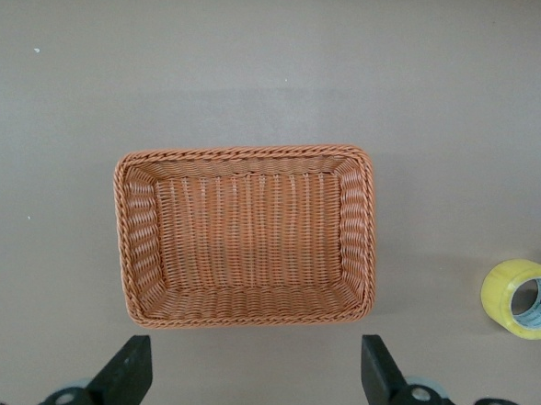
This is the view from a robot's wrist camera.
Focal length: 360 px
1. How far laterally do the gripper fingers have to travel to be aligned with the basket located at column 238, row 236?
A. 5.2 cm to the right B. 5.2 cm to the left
B
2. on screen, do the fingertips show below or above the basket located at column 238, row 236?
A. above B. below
B
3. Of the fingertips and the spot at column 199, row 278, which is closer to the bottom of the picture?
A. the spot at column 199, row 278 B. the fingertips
B
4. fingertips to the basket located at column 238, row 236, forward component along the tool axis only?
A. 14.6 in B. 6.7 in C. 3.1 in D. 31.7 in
A
